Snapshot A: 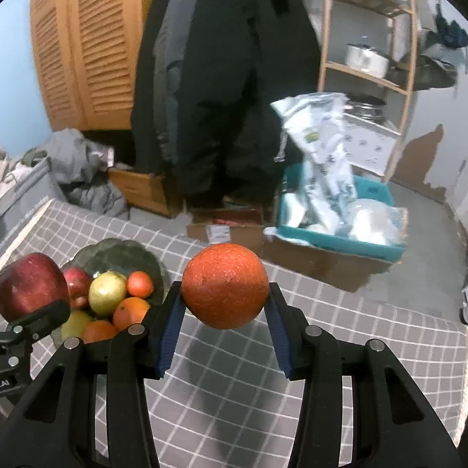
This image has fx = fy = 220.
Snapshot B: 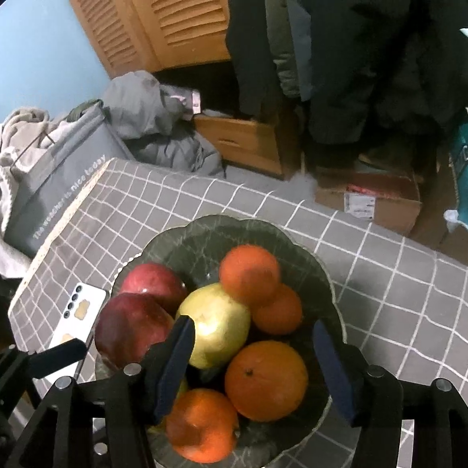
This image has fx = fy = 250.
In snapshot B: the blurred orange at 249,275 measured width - 4.8 cm
